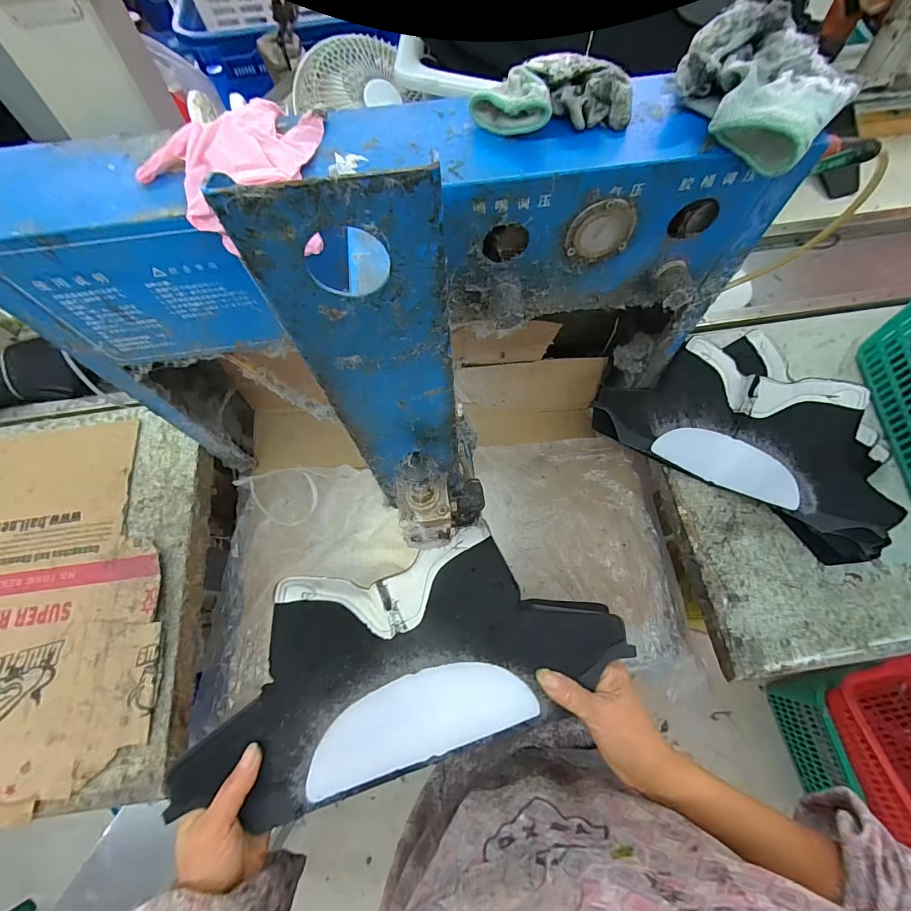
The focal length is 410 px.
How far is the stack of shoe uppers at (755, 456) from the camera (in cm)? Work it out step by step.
Endpoints: (600, 388), (881, 554)
Actual span ≈ 46.8 cm
Span in the image = √((881 - 600)² + (554 - 388)²) = 326 px
Distance = focal length · actual span / span in the image = 410 · 46.8 / 326 = 58.9 cm
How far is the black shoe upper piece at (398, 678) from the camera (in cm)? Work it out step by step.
Endpoints: (162, 814), (625, 626)
Actual span ≈ 45.3 cm
Span in the image = √((625 - 162)² + (814 - 626)²) = 500 px
Distance = focal length · actual span / span in the image = 410 · 45.3 / 500 = 37.1 cm
